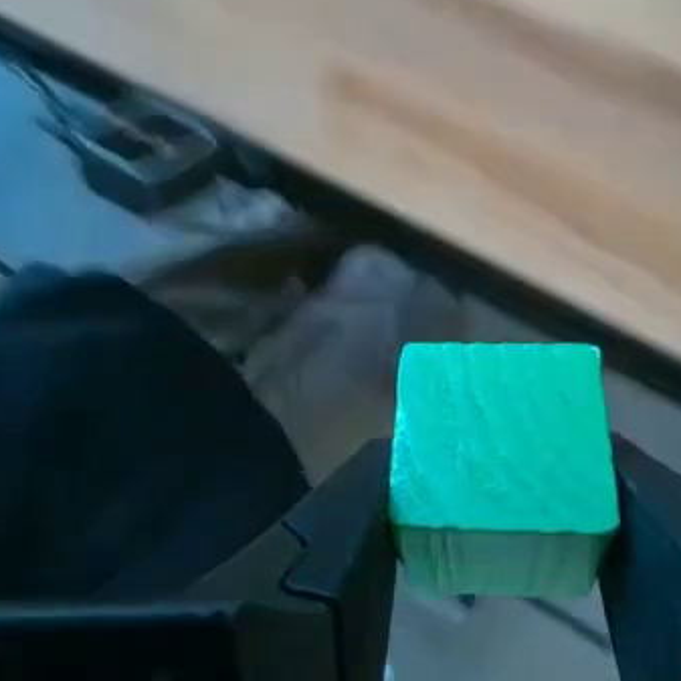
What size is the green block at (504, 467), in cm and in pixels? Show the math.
Real size ≈ 3.6 cm
Edges: (504, 344), (504, 593)
Apparent size = 593 - 344 = 249 px
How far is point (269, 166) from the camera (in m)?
0.30
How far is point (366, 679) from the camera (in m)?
0.08
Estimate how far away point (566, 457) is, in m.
0.09
